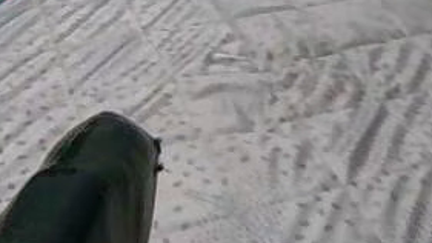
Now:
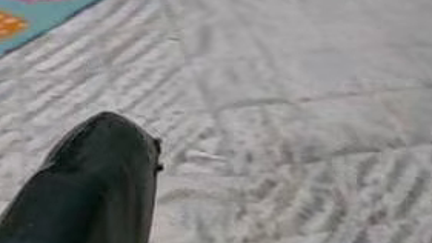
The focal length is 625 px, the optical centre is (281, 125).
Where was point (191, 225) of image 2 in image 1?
[231, 112]
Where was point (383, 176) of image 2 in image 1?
[392, 60]
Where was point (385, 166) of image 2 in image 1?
[392, 53]
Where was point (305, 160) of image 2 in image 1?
[319, 54]
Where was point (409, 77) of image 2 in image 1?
out of view
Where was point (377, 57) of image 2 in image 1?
out of view
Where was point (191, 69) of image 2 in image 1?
out of view
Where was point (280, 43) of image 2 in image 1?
out of view
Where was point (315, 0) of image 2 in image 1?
out of view
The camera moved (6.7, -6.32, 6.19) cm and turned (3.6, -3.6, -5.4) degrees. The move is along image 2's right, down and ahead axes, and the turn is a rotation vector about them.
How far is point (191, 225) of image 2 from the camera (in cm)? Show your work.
In image 1: (231, 112)
Lens distortion: small
Corrected for the turn = (231, 112) rotated by (-3.6, 3.6, 5.4) degrees = (270, 148)
Disparity in x = 270 - 191 = 79 px
Pixels from centre = 270 - 281 = -11 px
Depth = (focal length * move right - pixels from centre * move ahead) / disparity = (625 * 6.7 - (-11) * 6.19) / 79 = (4187.5 - (-68.09)) / 79 = 4255.59 / 79 = 53.9 cm
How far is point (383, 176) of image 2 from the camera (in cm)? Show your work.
In image 1: (392, 60)
Lens distortion: small
Corrected for the turn = (392, 60) rotated by (-3.6, 3.6, 5.4) degrees = (436, 112)
Disparity in y = 112 - 176 = -64 px
Pixels from centre = 112 - 125 = -13 px
Depth = (focal length * move down - pixels from centre * move ahead) / disparity = (625 * (-6.32) - (-13) * 6.19) / (-64) = (-3950 - (-80.47)) / (-64) = -3869.53 / (-64) = 60.5 cm
